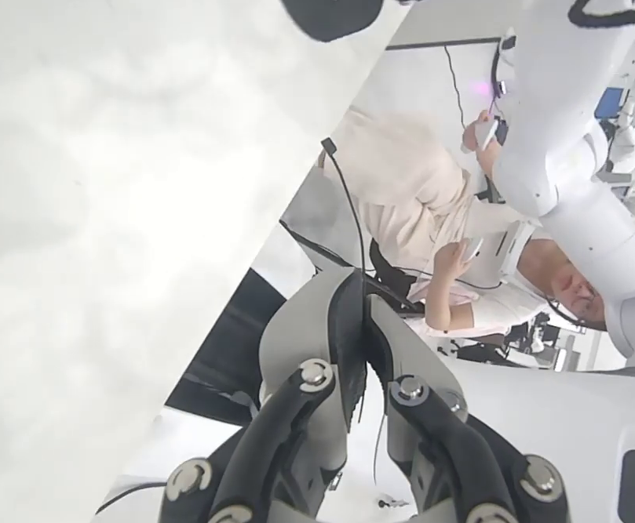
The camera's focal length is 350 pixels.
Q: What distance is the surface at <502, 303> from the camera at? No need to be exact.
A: Close to 88 cm.
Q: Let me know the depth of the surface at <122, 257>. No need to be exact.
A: It's 25 cm away.
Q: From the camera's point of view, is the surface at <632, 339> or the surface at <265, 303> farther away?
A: The surface at <265, 303>, I'd say.
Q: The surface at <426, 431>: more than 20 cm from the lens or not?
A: no
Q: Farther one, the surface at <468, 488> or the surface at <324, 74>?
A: The surface at <324, 74> sits farther back.
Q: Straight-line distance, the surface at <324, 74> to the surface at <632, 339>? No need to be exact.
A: Straight line: 53 cm.
